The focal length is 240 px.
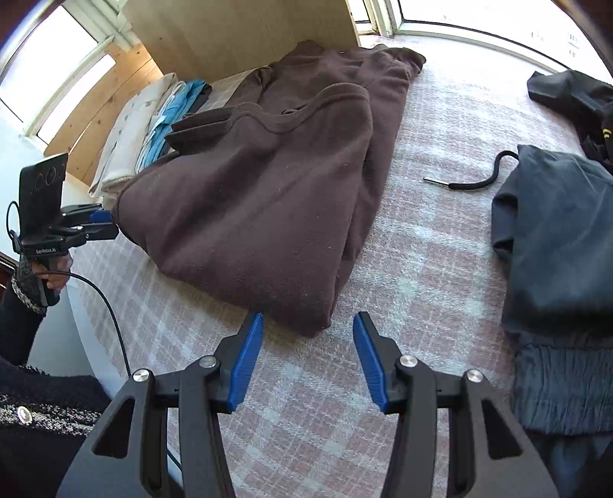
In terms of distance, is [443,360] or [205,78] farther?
[205,78]

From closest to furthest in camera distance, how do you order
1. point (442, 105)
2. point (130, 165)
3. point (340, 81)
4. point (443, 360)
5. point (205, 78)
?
point (443, 360) < point (442, 105) < point (340, 81) < point (130, 165) < point (205, 78)

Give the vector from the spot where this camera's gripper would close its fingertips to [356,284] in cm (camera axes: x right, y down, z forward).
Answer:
(3.2, -1.9, 2.3)

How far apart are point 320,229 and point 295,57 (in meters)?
0.349

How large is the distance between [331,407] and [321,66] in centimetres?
38.6

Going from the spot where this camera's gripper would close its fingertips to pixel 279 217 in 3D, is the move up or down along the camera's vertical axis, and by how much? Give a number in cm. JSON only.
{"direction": "up", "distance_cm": 6.0}

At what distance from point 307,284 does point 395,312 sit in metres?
0.058

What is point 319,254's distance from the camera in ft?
0.437

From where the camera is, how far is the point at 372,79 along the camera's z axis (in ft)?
0.652

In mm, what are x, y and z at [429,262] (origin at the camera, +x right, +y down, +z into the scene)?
(80, 4, 140)

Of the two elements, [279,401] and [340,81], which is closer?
[279,401]

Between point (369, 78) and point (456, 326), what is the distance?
10.13 inches

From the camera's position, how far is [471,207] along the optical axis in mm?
140

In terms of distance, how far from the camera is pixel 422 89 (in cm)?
20.1

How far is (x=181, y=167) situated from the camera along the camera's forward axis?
179 mm

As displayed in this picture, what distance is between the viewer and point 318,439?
0.120 metres

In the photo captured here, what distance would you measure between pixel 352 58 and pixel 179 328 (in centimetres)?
41.3

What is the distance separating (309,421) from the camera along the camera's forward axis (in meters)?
0.128

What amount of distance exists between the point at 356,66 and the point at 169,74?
1.352 ft

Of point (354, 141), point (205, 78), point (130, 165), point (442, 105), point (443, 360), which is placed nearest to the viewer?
point (443, 360)

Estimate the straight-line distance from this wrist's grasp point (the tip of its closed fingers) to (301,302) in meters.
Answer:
0.012

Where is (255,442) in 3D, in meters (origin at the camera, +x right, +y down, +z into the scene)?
(-0.037, 0.135, 0.131)

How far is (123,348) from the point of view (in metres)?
0.213

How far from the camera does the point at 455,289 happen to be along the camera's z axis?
0.128 metres

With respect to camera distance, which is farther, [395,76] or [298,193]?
[395,76]

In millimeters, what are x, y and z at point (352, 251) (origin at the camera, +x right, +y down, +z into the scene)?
(30, -4, 155)

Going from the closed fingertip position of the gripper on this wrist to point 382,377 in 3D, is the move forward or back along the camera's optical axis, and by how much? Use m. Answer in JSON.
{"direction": "back", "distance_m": 0.058}
